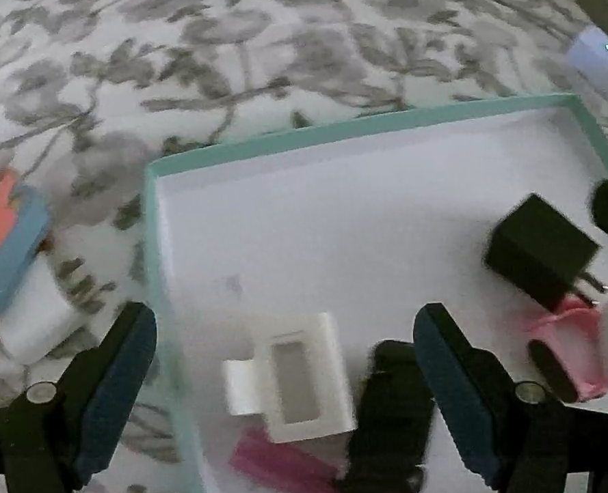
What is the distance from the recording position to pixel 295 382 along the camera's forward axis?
16.3 cm

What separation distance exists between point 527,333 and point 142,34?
33.4 cm

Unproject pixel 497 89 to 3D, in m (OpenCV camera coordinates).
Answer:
(0.148, -0.114, 0.277)

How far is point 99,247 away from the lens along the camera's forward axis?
0.692 feet

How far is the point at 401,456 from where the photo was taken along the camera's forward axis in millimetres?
153

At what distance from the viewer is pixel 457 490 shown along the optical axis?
6.65 inches

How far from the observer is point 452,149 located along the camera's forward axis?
24.6 cm

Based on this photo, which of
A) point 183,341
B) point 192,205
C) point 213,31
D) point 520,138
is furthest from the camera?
point 213,31

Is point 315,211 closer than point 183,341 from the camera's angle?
No

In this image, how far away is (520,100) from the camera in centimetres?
23.6

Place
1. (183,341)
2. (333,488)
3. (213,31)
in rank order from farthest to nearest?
(213,31)
(183,341)
(333,488)

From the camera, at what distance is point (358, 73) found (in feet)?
0.885

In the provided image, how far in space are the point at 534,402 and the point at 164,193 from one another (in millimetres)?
198

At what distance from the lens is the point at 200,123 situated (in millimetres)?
237

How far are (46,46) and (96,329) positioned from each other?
24.8 centimetres

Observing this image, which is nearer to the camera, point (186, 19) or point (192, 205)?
point (192, 205)

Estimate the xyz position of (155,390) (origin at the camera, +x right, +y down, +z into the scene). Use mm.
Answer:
(-69, 71, 184)

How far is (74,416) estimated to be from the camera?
6.6 centimetres

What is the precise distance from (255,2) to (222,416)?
302mm

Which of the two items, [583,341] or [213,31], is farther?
[213,31]

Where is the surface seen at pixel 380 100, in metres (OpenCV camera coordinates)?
(0.051, -0.095, 0.262)

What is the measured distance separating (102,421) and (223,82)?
0.765ft

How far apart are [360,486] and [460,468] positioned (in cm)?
6.0
